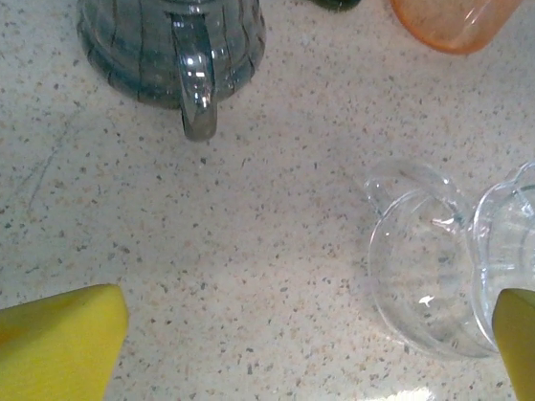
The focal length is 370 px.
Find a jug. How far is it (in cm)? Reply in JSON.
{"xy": [170, 27], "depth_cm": 16.5}
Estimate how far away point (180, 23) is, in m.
0.159
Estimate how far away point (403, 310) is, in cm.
24.2
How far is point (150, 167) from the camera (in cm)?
22.1
